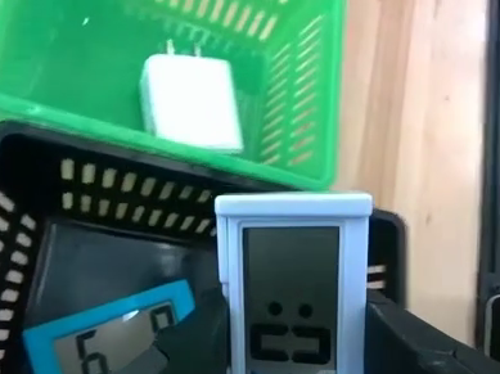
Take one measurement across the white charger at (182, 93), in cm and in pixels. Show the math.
Real size ≈ 4.1 cm
Opposite edges: (141, 86), (236, 103)
Size in pixels = √((236 − 141)² + (103 − 86)²) = 97 px
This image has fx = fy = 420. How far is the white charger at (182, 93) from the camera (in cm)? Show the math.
Depth = focal length × real size / size in pixels = 420 × 4.1 / 97 = 17.8 cm
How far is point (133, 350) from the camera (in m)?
0.160
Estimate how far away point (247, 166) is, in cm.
14.9
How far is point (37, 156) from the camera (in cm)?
13.3
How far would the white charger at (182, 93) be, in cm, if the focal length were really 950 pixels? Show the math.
Depth = focal length × real size / size in pixels = 950 × 4.1 / 97 = 40.2 cm
